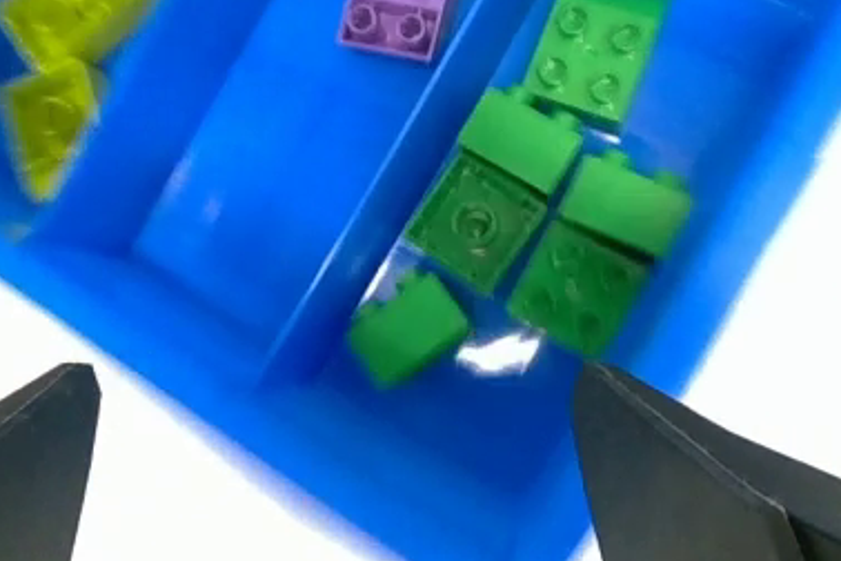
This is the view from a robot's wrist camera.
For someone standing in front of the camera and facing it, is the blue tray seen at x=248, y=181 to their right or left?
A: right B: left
A
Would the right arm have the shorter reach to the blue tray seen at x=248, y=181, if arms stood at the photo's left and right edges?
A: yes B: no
B
